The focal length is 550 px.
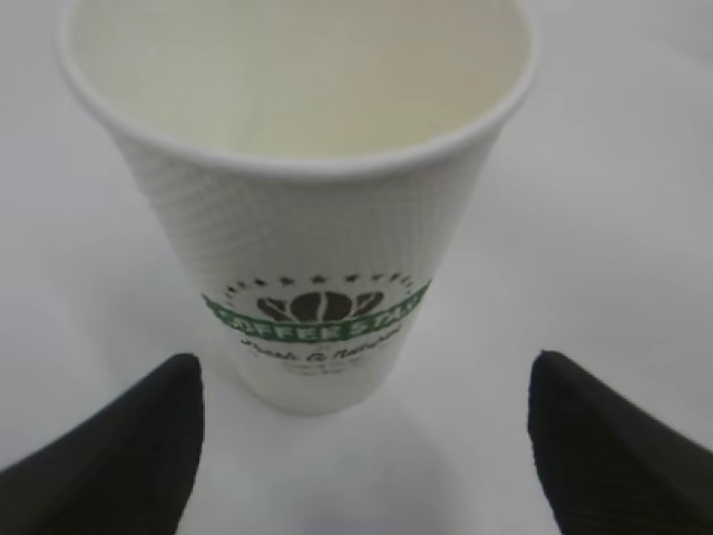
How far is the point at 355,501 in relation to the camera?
15.4 cm

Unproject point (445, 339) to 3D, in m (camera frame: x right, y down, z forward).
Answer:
(0.031, 0.031, 0.189)

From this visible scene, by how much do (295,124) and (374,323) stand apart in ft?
0.22

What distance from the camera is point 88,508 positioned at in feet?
0.23

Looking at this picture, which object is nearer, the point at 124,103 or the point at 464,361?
the point at 124,103

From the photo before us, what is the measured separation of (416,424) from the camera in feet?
0.56

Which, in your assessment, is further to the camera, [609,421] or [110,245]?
[110,245]

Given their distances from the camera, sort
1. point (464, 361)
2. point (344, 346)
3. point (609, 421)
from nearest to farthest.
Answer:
point (609, 421) → point (344, 346) → point (464, 361)

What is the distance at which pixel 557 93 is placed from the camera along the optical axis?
29.1 cm

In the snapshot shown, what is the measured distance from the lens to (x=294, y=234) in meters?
0.09

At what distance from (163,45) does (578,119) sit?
220 millimetres

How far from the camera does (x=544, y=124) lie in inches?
10.71

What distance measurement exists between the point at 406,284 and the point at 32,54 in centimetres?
27.8

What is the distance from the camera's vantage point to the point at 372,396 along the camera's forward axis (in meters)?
0.17

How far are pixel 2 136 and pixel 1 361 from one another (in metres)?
0.12

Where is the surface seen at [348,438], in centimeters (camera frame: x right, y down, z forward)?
(-0.3, 5.7, 16.6)

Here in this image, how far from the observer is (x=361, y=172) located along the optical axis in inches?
3.00

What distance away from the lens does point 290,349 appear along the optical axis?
0.13 m

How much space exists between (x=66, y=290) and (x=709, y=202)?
262mm

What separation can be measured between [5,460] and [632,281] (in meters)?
0.22

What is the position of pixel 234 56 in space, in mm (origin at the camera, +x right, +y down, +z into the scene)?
(-31, -48, 138)

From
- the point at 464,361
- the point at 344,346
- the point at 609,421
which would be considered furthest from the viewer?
the point at 464,361

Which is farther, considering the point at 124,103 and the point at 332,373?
the point at 332,373
